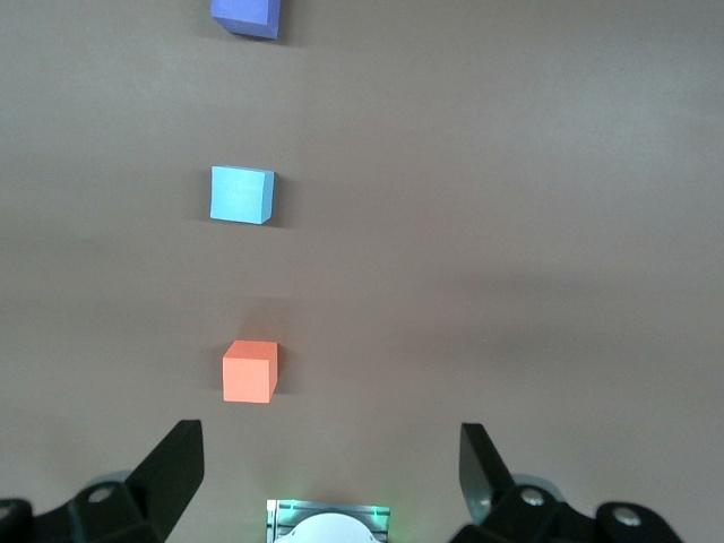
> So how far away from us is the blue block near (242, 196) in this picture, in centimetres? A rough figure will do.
51
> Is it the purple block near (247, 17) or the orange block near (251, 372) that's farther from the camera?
orange block
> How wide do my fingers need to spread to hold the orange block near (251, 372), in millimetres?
72
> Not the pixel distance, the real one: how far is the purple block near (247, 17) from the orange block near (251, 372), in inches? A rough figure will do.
16
